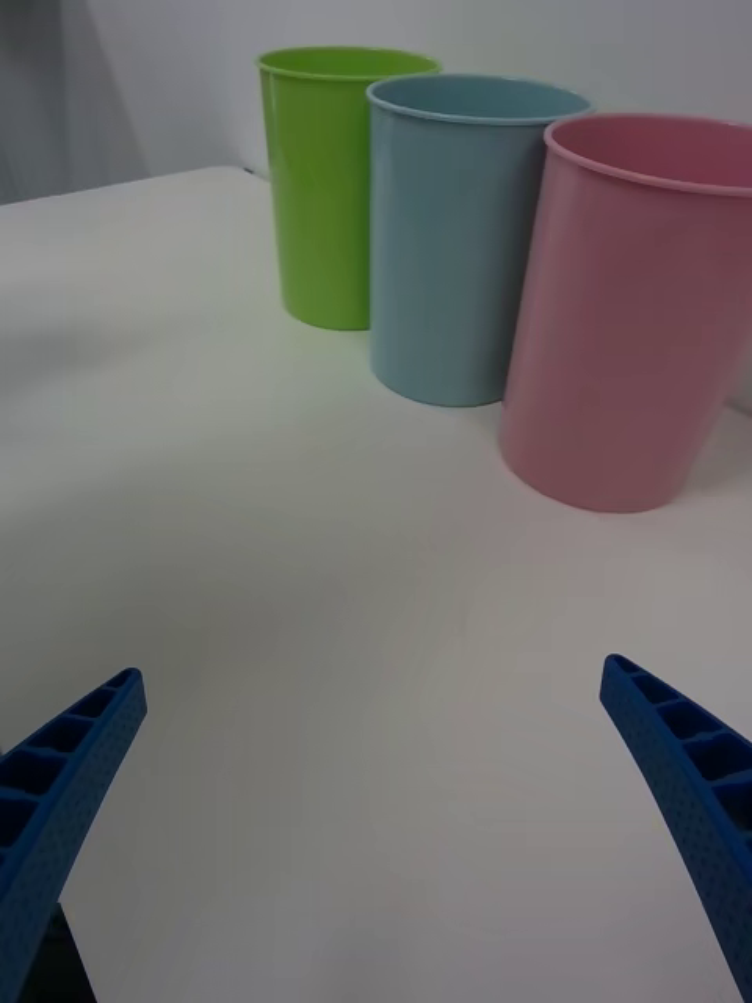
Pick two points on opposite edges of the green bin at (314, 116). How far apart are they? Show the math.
Actual span ≈ 27.2 cm
Edge pixels: (348, 47), (348, 328)
Span in the image = 328 - 47 = 281 px
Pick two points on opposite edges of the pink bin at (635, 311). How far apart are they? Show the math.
Actual span ≈ 26.5 cm
Edge pixels: (606, 510), (666, 116)
Span in the image = √((666 - 606)² + (510 - 116)²) = 399 px
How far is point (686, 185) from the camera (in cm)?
29.3
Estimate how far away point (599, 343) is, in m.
0.368
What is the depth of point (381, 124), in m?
0.421
